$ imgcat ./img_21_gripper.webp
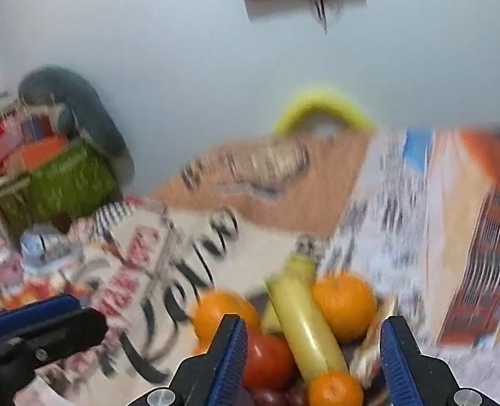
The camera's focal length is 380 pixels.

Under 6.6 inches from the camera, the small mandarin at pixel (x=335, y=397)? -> No
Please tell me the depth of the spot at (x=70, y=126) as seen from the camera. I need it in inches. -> 59.3 inches
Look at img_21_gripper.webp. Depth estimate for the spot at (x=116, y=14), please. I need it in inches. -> 54.4 inches
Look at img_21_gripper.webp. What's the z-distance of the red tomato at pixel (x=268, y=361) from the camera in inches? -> 10.8 inches
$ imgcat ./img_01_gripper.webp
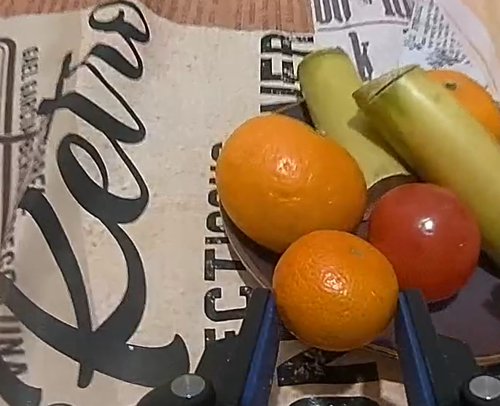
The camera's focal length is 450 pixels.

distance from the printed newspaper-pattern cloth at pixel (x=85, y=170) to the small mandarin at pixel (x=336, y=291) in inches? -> 6.3 inches
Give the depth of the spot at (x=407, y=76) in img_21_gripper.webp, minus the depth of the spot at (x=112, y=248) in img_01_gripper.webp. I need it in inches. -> 38.0 inches
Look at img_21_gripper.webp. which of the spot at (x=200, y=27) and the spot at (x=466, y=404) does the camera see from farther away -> The spot at (x=200, y=27)
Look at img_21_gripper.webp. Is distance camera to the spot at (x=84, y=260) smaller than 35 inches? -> Yes
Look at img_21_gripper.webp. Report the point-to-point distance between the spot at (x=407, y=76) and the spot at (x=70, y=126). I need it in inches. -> 53.4 inches
